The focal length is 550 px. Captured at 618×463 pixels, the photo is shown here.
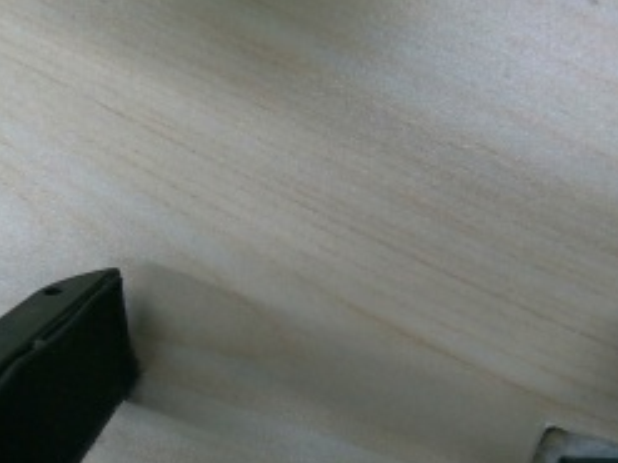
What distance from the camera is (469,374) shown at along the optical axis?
0.094 metres

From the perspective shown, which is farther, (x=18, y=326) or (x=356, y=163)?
(x=356, y=163)

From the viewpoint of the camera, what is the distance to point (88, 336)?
74mm

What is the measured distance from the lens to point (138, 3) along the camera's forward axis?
9.7 centimetres

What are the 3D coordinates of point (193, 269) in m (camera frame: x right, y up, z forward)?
(-0.020, -0.007, 0.097)

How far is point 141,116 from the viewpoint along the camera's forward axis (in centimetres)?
9.7

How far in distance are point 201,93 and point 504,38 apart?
0.053 metres

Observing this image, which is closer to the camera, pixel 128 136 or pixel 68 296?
pixel 68 296

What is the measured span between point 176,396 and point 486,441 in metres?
0.056

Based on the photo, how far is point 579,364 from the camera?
3.63 inches

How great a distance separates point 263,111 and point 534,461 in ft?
0.257

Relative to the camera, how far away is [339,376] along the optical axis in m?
0.095

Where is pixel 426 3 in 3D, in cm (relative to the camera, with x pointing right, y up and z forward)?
(2.0, 3.9, 9.3)

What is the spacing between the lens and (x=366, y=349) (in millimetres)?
95

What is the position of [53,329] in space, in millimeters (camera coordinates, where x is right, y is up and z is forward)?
(-32, -12, 69)

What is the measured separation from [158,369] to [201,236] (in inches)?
0.99

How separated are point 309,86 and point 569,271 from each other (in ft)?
0.182

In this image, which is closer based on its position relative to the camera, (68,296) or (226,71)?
(68,296)

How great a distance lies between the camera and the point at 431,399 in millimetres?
94

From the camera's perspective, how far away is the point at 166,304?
0.098 metres
